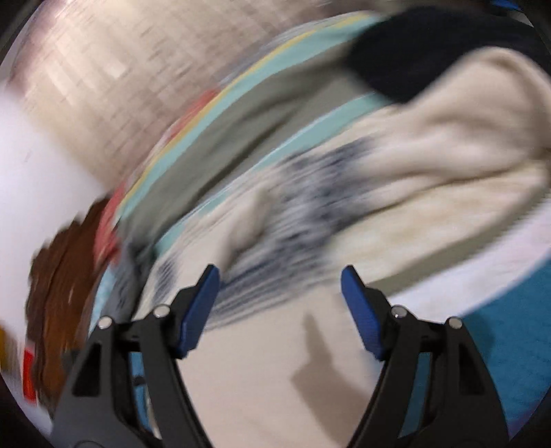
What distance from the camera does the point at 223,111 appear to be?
582mm

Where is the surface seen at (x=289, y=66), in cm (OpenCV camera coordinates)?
(2.6, -44.7, 49.1)

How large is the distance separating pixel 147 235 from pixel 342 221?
75.9 cm

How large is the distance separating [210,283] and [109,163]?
1.667 metres

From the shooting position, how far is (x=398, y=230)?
179mm

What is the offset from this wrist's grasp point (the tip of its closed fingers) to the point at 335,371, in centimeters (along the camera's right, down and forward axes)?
(4.4, 8.5, 0.8)

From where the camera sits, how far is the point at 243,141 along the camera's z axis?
560mm

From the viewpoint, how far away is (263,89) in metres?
0.523

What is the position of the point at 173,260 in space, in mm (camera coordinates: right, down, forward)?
(-247, 90, 442)

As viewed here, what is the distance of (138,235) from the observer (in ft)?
2.344

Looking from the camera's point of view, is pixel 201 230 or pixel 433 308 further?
pixel 201 230

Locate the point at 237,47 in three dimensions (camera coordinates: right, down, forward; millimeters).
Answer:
(-241, -990, 882)

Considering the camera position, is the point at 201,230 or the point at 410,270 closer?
the point at 410,270

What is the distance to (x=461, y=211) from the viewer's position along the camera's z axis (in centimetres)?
13.8

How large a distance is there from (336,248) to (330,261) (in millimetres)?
15

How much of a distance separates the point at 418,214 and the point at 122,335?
0.758 feet

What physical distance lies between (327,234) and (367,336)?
0.159 metres

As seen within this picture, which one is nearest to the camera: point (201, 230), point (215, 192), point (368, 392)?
point (368, 392)

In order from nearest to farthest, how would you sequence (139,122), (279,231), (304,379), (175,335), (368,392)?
(175,335) → (368,392) → (304,379) → (279,231) → (139,122)

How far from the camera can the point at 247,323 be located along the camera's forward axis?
22.3 cm

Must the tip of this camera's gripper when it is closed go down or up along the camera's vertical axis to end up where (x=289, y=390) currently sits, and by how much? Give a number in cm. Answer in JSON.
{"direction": "down", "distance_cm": 11.6}

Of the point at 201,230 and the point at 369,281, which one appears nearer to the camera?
the point at 369,281

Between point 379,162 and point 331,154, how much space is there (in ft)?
0.278

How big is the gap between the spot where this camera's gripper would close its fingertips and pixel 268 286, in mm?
112

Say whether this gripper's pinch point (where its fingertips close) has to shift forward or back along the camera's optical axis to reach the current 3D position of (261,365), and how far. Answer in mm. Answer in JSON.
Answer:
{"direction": "forward", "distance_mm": 50}

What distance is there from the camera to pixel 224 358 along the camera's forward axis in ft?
0.694

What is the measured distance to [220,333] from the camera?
240mm
